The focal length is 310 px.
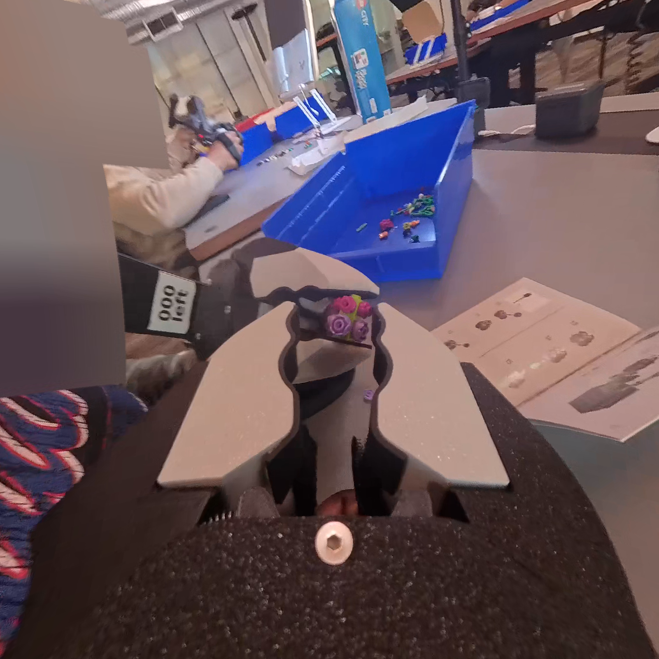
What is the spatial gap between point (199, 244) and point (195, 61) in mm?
6154

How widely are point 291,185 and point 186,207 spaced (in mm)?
322

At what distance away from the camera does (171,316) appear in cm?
21.5

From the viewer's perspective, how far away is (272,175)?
94.9cm

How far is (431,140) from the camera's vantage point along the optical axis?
482mm

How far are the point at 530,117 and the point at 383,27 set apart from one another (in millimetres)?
5984

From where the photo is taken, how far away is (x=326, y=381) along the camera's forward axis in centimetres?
27.9

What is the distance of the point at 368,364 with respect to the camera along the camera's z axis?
0.955 feet

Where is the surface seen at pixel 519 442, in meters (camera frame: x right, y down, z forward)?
(0.043, 0.026, 0.070)

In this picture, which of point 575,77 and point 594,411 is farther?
point 575,77

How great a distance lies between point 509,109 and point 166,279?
79.1 cm

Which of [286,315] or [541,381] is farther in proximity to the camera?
[541,381]

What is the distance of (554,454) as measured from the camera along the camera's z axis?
67 millimetres

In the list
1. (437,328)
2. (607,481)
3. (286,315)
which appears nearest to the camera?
(286,315)

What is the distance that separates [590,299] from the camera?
9.70 inches

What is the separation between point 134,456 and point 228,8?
706.3cm

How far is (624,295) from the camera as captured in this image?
0.775 feet

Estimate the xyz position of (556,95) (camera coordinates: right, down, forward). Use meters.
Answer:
(0.329, -0.340, 0.440)

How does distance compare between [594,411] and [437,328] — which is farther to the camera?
[437,328]

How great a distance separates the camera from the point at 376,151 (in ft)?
1.72

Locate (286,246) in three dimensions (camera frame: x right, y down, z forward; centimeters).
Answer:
(-2.5, -4.8, 18.3)

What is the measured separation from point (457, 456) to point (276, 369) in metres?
0.05

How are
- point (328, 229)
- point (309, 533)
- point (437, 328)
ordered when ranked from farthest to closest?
point (328, 229), point (437, 328), point (309, 533)
